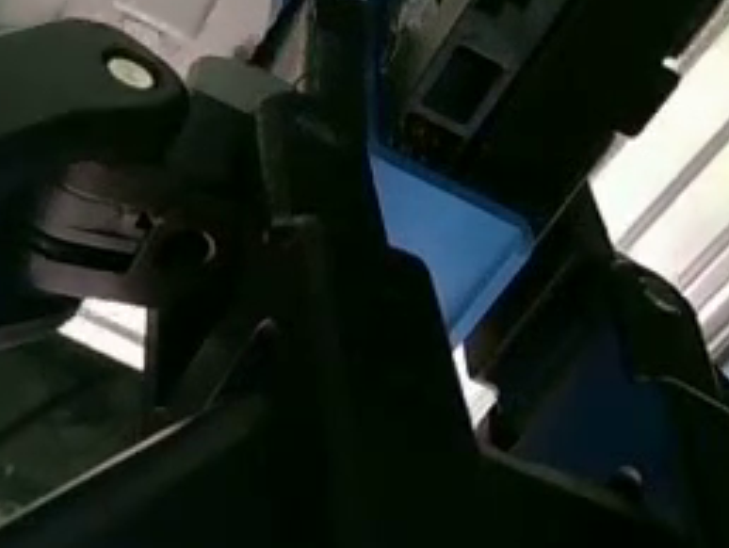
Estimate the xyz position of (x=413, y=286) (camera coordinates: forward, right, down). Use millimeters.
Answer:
(93, 4, 1)

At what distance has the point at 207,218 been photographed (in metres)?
0.108

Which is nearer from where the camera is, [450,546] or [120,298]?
[450,546]

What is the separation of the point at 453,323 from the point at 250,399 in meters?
0.045

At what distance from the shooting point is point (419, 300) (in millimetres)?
92

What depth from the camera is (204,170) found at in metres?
0.112

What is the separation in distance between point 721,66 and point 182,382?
0.443 m

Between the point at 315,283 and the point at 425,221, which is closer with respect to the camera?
the point at 315,283

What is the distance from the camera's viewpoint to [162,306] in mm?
110

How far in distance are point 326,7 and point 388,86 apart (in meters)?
0.014

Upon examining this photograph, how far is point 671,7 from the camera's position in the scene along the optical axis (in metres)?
0.118

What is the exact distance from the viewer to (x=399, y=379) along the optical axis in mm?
83

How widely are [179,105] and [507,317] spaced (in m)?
0.051

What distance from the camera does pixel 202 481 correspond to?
7.6 cm

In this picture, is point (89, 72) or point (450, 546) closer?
point (450, 546)

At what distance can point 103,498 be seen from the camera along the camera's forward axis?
72 millimetres

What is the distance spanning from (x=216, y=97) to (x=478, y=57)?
0.030m

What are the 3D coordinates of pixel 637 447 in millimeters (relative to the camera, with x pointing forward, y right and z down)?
(103, 25, 16)

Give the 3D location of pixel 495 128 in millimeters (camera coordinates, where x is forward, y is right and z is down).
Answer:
(126, 15, -17)

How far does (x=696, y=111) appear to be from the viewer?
510 mm

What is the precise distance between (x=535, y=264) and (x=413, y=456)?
64 millimetres
